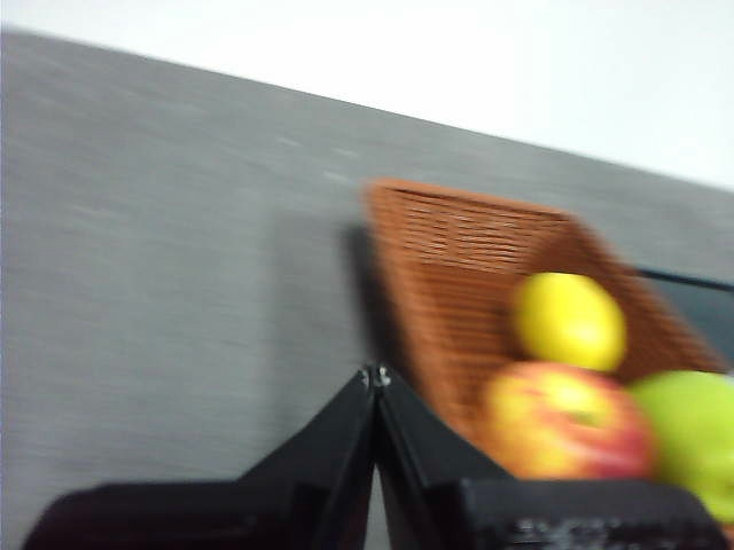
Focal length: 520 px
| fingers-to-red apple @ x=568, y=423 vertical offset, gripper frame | 2.2 in down |
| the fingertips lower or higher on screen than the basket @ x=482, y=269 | lower |
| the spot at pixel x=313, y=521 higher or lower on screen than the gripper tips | lower |
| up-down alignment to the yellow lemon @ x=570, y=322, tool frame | 2.3 in down |
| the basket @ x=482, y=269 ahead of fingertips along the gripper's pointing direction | 11.4 in |
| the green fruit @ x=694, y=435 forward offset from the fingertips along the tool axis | 2.7 in |
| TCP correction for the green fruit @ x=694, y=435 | 5.3 in right / 2.8 in down |
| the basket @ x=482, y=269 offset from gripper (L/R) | 3.5 in right |
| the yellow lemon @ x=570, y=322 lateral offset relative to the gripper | 4.4 in right |
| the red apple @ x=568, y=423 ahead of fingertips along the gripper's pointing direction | 2.3 in |
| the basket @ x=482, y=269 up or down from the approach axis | down |
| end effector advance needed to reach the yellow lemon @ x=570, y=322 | 6.2 in |
